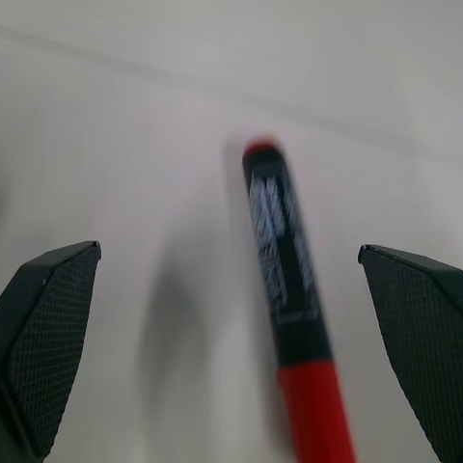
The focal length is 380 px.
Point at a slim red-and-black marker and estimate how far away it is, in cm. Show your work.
Position in the image: (306, 375)
Edges: (270, 309), (318, 298)
Apparent size = √((318 - 270)² + (309 - 298)²) = 49 px
Real size ≈ 1.7 cm
Depth = focal length × real size / apparent size = 380 × 1.7 / 49 = 13.2 cm
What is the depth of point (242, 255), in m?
0.16
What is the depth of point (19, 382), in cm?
6.0
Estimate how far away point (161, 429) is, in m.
0.12
